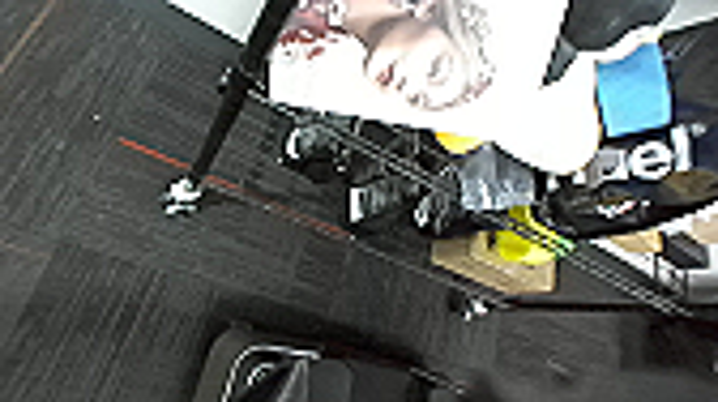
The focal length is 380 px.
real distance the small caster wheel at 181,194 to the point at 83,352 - 352 mm
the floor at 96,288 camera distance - 760 mm
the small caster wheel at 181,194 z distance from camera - 798 mm
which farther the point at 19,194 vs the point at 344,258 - The point at 344,258
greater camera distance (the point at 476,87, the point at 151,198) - The point at 151,198
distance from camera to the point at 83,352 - 729 mm
